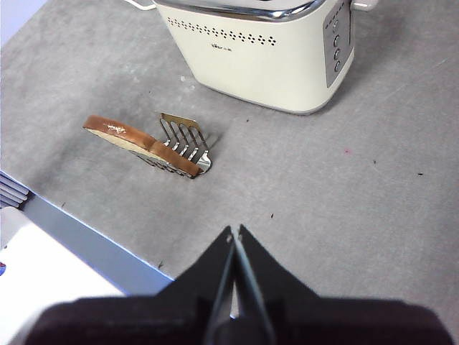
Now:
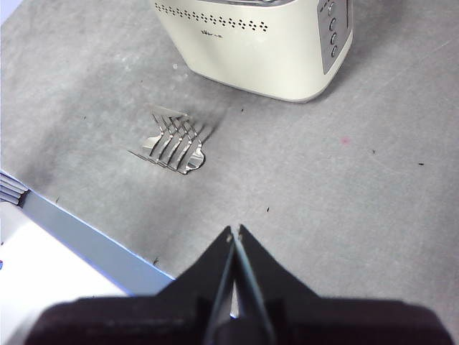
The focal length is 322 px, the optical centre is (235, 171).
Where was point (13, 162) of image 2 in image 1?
[19, 168]
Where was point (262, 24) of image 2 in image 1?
[270, 38]
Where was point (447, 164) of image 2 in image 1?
[445, 174]
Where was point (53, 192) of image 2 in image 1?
[59, 197]
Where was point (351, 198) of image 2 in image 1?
[353, 206]
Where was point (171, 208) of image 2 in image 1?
[177, 213]
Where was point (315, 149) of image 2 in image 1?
[318, 159]
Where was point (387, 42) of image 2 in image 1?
[387, 60]
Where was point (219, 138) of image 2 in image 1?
[225, 147]
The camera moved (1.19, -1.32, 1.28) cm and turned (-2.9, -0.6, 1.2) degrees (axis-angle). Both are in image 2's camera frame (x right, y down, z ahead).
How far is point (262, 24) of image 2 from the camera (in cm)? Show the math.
In image 1: (270, 38)
Lens distortion: small
Corrected for the turn = (270, 38) rotated by (2.9, 0.6, -1.2) degrees = (271, 18)
Shift in x = 271 - 262 = 9 px, too small to triangulate
Depth ≈ 33.9 cm
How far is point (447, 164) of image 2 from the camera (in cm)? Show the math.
In image 1: (445, 174)
Lens distortion: small
Corrected for the turn = (445, 174) rotated by (2.9, 0.6, -1.2) degrees = (450, 153)
Shift in y = 153 - 164 = -11 px
Pixels from centre = 153 - 171 = -18 px
Depth = (focal length · move down - pixels from centre · move ahead) / shift = (322 · (-1.32) - (-18) · 1.28) / (-11) = (-425.04 - (-23.04)) / (-11) = -402 / (-11) = 36.5 cm
